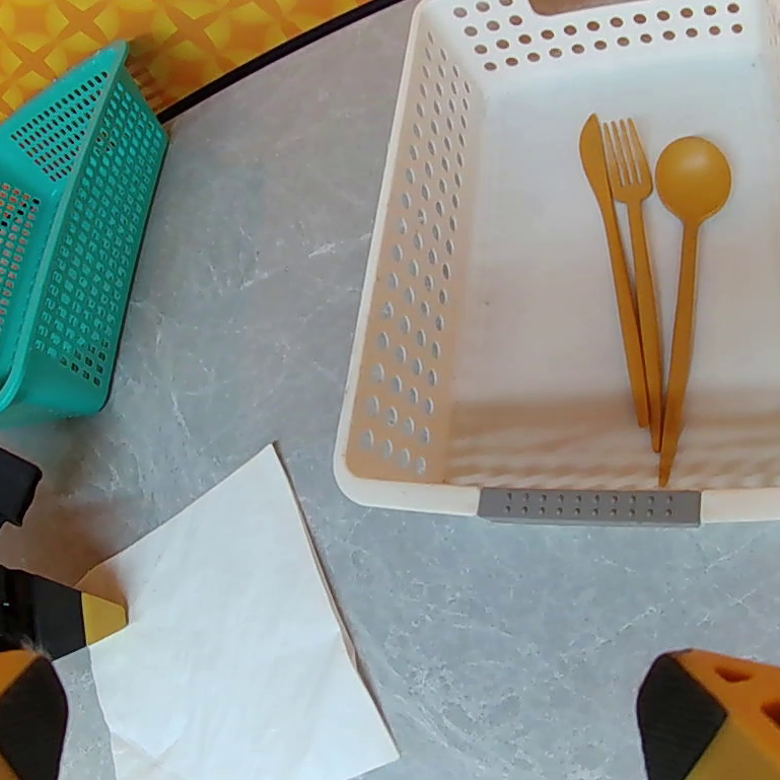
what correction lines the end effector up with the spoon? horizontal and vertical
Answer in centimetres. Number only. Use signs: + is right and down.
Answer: [+17.4, -2.1]
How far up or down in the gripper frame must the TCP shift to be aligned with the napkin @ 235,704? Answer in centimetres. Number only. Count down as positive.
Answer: +24.8
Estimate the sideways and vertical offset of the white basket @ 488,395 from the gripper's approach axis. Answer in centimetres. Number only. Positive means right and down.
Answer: [+7.3, +9.1]
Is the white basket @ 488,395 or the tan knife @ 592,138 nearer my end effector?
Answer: white basket
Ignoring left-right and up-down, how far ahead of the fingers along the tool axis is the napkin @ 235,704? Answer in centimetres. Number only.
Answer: 15.1
